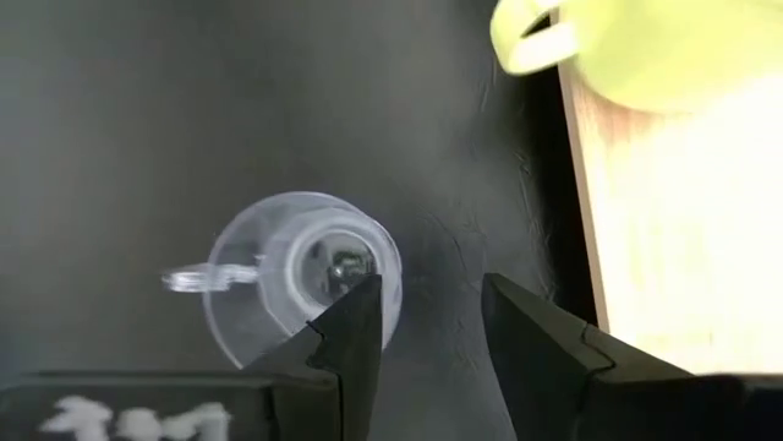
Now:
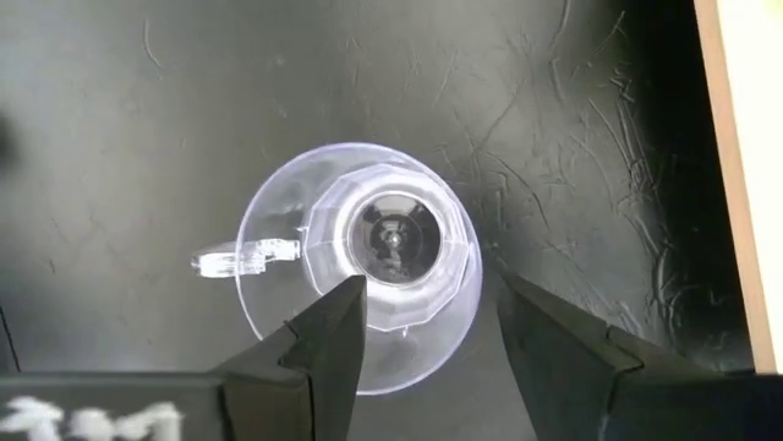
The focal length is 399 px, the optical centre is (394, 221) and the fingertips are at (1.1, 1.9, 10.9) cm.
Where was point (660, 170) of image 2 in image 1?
[549, 228]
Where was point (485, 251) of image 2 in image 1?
[410, 284]
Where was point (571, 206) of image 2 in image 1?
[484, 251]
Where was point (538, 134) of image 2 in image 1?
[459, 191]
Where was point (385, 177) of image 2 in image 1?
[334, 218]
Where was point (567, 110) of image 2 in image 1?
[481, 175]
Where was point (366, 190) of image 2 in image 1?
[317, 228]
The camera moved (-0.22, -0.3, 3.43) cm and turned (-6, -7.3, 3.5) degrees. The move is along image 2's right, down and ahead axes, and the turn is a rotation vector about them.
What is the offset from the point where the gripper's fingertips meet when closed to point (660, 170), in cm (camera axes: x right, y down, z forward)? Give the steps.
In image 1: (549, 228)
Lens distortion: small
With the camera's turn undone = (549, 228) rotated by (6, 7.3, -3.5) degrees = (611, 173)
Disparity in x = 611 - 660 = -49 px
Pixels from centre = 611 - 394 = 217 px
Depth = (focal length * move right - pixels from centre * move ahead) / disparity = (399 * (-0.22) - 217 * 3.43) / (-49) = (-87.78 - 744.31) / (-49) = -832.09 / (-49) = 17.0 cm
Right of the camera: about 11.5 cm
Down from the camera: about -2.2 cm
Offset = (right, down, depth) - fingertips = (11.5, -2.2, 17.0) - (1.1, 1.9, 10.9) = (10.4, -4.1, 6.1) cm
If I closed now, would that point be between the fingertips? no
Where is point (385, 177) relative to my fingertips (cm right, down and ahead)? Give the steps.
In image 1: (334, 218)
Lens distortion: small
With the camera's turn undone = (334, 218) rotated by (6, 7.3, -3.5) degrees = (384, 178)
Disparity in x = 384 - 385 = -1 px, too small to triangulate
Estimated depth: about 13.1 cm
Right of the camera = (x - centre x) * depth / focal length = (385 - 394) * 13.1 / 399 = -0.3 cm
Down from the camera = (y - centre y) * depth / focal length = (177 - 221) * 13.1 / 399 = -1.4 cm
Offset = (right, down, depth) - fingertips = (-0.3, -1.4, 13.1) - (1.1, 1.9, 10.9) = (-1.4, -3.3, 2.2) cm
If I closed now, would that point be between the fingertips? no
